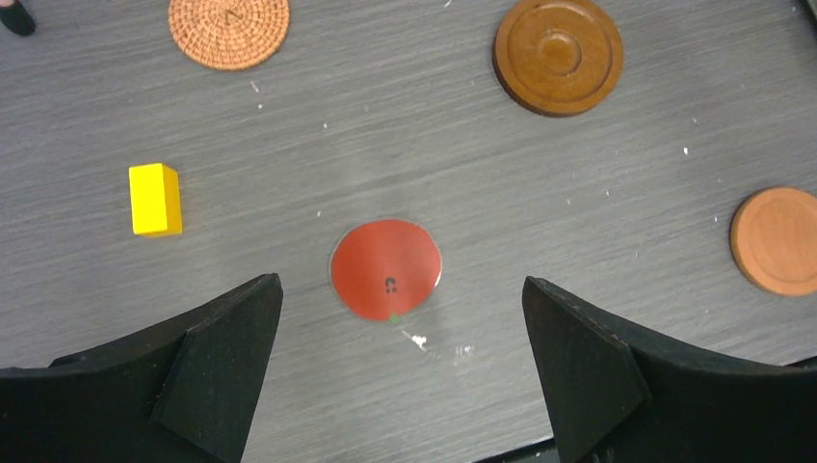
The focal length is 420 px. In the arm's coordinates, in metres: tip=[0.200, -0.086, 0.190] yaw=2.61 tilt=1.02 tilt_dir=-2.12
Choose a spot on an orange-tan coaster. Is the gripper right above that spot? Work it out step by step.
Orange-tan coaster: pixel (776, 217)
Where the gripper would land: (394, 289)
Error right in the image: about 0.319 m
Error up in the image: about 0.060 m
Image right, in the arm's axes = (cos(yaw), sin(yaw)) = (cos(2.61), sin(2.61)) = (-0.862, 0.507)
Image up, in the arm's axes = (-sin(yaw), cos(yaw)) = (-0.507, -0.862)
Move = error right * image right + error up * image up = 0.319 * (-0.862, 0.507) + 0.060 * (-0.507, -0.862) = (-0.305, 0.110) m
Target = tip + move = (0.200, -0.086) + (-0.305, 0.110) = (-0.105, 0.024) m
Distance to move = sqrt((-0.305)^2 + 0.110^2) = 0.324 m
Lined up (within 0.02 m)? 0.324 >= 0.02, so no
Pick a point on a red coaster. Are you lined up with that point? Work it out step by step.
Red coaster: pixel (386, 259)
Where the gripper would land: (394, 289)
Error right in the image: about -0.005 m
Error up in the image: about 0.023 m
Image right, in the arm's axes = (cos(yaw), sin(yaw)) = (cos(2.61), sin(2.61)) = (-0.862, 0.507)
Image up, in the arm's axes = (-sin(yaw), cos(yaw)) = (-0.507, -0.862)
Move = error right * image right + error up * image up = -0.005 * (-0.862, 0.507) + 0.023 * (-0.507, -0.862) = (-0.007, -0.022) m
Target = tip + move = (0.200, -0.086) + (-0.007, -0.022) = (0.193, -0.108) m
Distance to move = sqrt((-0.007)^2 + (-0.022)^2) = 0.023 m
Lined up (within 0.02 m)? 0.023 >= 0.02, so no
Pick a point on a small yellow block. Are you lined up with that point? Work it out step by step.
Small yellow block: pixel (154, 178)
Where the gripper would land: (394, 289)
Error right in the image: about -0.177 m
Error up in the image: about 0.079 m
Image right, in the arm's axes = (cos(yaw), sin(yaw)) = (cos(2.61), sin(2.61)) = (-0.862, 0.507)
Image up, in the arm's axes = (-sin(yaw), cos(yaw)) = (-0.507, -0.862)
Move = error right * image right + error up * image up = -0.177 * (-0.862, 0.507) + 0.079 * (-0.507, -0.862) = (0.113, -0.158) m
Target = tip + move = (0.200, -0.086) + (0.113, -0.158) = (0.313, -0.244) m
Distance to move = sqrt(0.113^2 + (-0.158)^2) = 0.194 m
Lined up (within 0.02 m)? 0.194 >= 0.02, so no
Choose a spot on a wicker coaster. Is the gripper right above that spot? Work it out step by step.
Wicker coaster: pixel (228, 33)
Where the gripper would land: (394, 289)
Error right in the image: about -0.139 m
Error up in the image: about 0.208 m
Image right, in the arm's axes = (cos(yaw), sin(yaw)) = (cos(2.61), sin(2.61)) = (-0.862, 0.507)
Image up, in the arm's axes = (-sin(yaw), cos(yaw)) = (-0.507, -0.862)
Move = error right * image right + error up * image up = -0.139 * (-0.862, 0.507) + 0.208 * (-0.507, -0.862) = (0.014, -0.250) m
Target = tip + move = (0.200, -0.086) + (0.014, -0.250) = (0.214, -0.336) m
Distance to move = sqrt(0.014^2 + (-0.250)^2) = 0.250 m
Lined up (within 0.02 m)? 0.250 >= 0.02, so no
